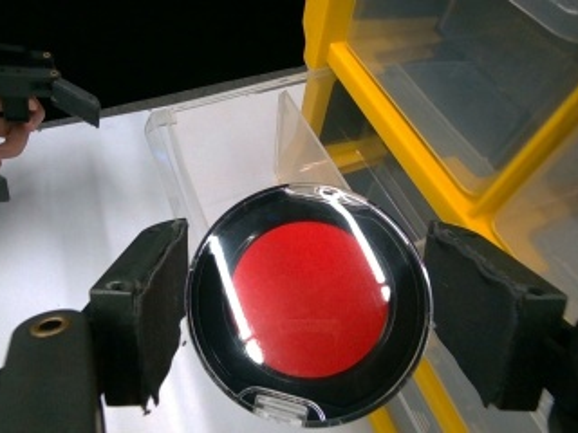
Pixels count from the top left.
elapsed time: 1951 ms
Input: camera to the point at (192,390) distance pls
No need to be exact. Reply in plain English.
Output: From where the picture was taken, the point at (192,390) is about 31cm away.
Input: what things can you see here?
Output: a round case with a red centre, black gripper fingers, a clear plastic drawer, a yellow-framed drawer unit and a white surface.
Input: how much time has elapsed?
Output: 1951 ms
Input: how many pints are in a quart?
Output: 2 pints
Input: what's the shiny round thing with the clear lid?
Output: a compact case
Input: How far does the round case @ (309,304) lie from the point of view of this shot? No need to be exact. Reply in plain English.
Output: The camera sees the round case @ (309,304) at a depth of 8cm.
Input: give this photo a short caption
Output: gripper holding a round compact
